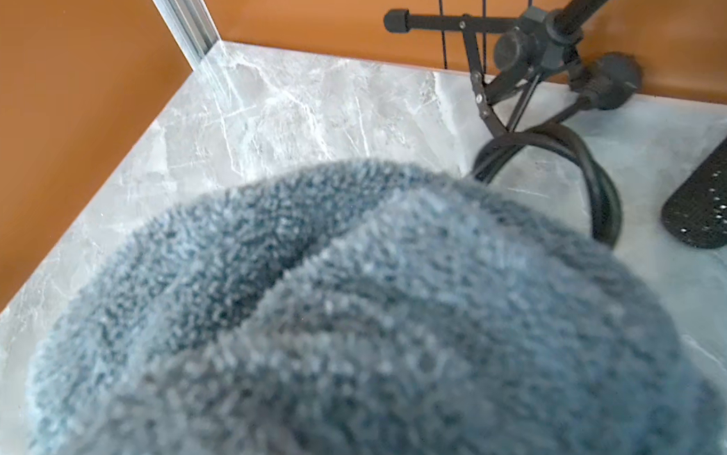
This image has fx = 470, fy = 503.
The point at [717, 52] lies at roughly 0.401 metres from the camera.
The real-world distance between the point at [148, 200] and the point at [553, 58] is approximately 0.387 metres.
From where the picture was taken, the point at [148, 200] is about 0.487 metres away.
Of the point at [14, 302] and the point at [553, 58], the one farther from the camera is the point at [14, 302].
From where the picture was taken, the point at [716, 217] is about 0.329 metres away.
